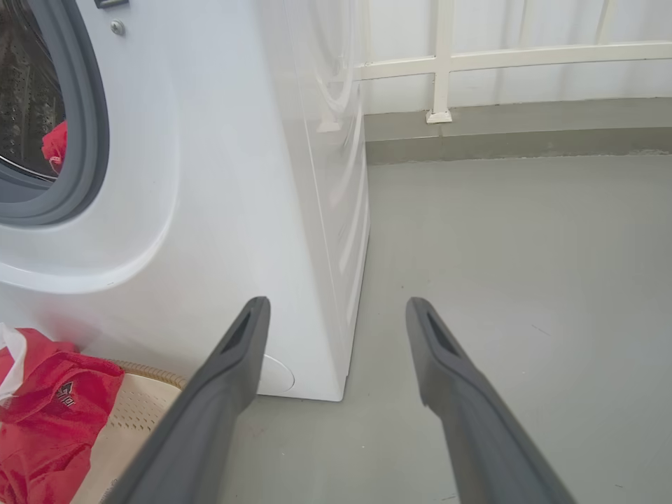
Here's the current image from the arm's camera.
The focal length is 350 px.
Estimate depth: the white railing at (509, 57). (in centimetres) 95.6
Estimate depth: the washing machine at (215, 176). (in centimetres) 25.1
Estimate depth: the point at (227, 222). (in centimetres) 27.6
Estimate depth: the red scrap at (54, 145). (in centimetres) 31.4
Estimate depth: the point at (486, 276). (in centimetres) 62.0
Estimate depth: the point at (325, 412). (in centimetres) 44.8
